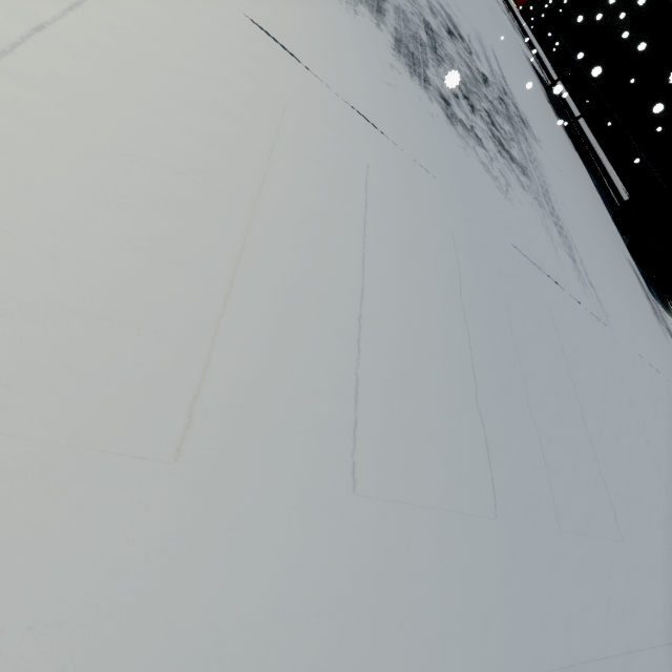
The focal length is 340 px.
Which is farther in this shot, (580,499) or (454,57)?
(454,57)

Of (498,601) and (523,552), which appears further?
(523,552)

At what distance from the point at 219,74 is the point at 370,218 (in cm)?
99

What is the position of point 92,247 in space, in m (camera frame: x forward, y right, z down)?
(0.94, -0.68, -0.25)

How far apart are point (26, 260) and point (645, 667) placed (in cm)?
322

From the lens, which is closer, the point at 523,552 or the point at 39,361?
the point at 39,361

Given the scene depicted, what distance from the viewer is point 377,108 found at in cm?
258

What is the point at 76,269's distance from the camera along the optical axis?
90 cm

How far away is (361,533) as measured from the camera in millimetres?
1088

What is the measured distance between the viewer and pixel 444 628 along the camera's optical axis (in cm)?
113

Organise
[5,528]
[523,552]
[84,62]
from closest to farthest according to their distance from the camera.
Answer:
[5,528], [84,62], [523,552]

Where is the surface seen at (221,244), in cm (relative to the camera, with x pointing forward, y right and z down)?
(120, -41, -33)

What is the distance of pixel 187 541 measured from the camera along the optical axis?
31.8 inches

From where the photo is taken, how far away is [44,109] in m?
1.02

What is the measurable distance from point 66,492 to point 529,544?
6.04ft

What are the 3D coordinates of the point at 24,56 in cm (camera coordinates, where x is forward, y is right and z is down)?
(104, -97, -87)

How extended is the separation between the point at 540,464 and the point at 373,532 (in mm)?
1314

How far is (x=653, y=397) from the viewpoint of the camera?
4.24 metres

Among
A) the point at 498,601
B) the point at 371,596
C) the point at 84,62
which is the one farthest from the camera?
the point at 498,601

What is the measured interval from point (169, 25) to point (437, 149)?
7.38 ft

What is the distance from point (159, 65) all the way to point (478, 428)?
216 cm

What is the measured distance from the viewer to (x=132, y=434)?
836 mm

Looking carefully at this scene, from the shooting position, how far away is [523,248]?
11.1 feet
